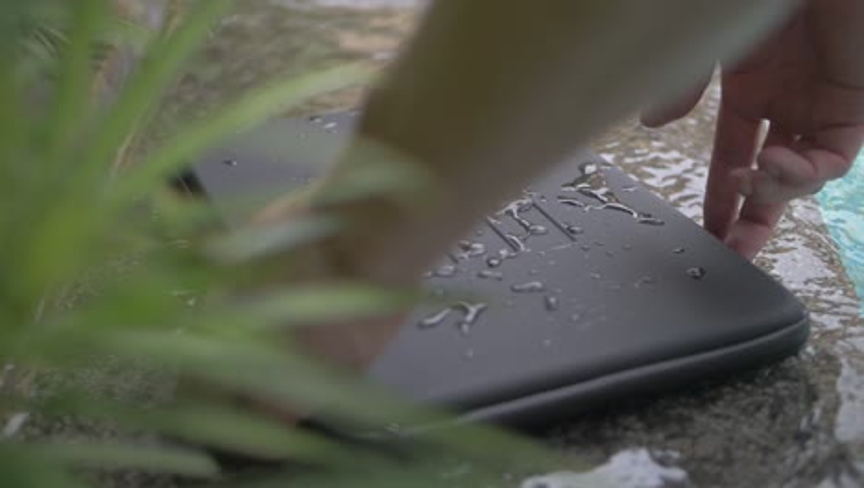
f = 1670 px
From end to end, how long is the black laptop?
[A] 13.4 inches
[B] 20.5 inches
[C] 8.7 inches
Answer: [A]
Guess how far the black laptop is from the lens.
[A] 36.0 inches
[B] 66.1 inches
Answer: [A]
